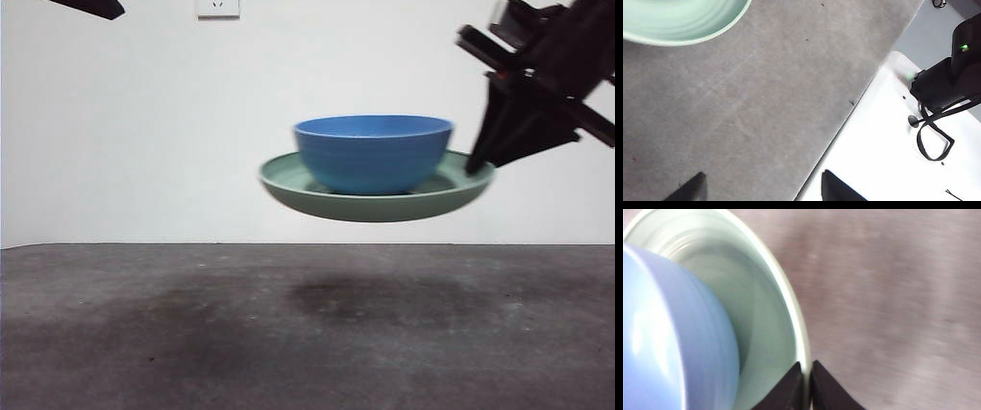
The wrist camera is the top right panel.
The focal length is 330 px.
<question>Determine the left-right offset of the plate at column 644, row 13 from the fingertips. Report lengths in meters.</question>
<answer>Should be 0.113 meters left.</answer>
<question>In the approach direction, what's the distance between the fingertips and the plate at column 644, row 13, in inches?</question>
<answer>8.4 inches ahead.</answer>
